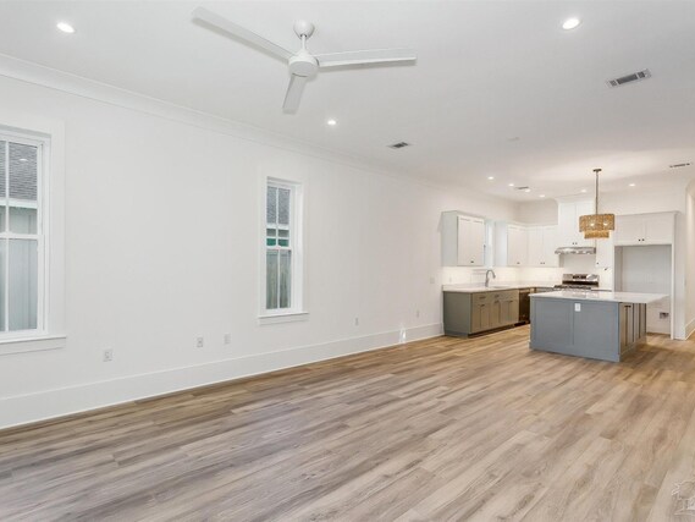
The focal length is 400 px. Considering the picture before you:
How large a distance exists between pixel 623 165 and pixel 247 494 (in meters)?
6.83

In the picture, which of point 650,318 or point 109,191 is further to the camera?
point 650,318

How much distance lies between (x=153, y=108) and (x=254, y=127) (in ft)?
3.73

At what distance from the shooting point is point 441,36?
285cm

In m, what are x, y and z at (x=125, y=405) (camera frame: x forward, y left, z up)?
(3.78, 2.10, -1.36)

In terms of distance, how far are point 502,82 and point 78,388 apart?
15.4ft

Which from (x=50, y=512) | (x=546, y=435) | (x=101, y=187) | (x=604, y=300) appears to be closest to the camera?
(x=50, y=512)

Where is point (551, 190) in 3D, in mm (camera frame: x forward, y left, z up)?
(8208, -4201, 1460)

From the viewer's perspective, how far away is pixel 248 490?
2.40 m

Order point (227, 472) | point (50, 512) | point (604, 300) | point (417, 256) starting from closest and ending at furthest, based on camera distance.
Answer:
point (50, 512) < point (227, 472) < point (604, 300) < point (417, 256)

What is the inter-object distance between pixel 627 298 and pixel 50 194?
23.0 ft

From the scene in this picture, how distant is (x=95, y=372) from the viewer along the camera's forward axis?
3.72 metres

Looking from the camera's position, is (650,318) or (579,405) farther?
(650,318)

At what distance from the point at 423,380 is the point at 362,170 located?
3.29 metres

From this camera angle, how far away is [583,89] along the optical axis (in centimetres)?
364

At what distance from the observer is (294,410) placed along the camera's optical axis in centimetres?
369

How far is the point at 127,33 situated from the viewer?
2.88m

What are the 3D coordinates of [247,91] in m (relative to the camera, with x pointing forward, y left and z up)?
(3.81, 0.96, 1.62)

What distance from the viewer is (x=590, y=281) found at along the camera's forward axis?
27.6 feet

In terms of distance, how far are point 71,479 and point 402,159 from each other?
5336 millimetres

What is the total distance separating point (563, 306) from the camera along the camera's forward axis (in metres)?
6.04

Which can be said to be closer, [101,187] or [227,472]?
[227,472]

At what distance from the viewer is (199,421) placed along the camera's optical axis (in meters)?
3.43
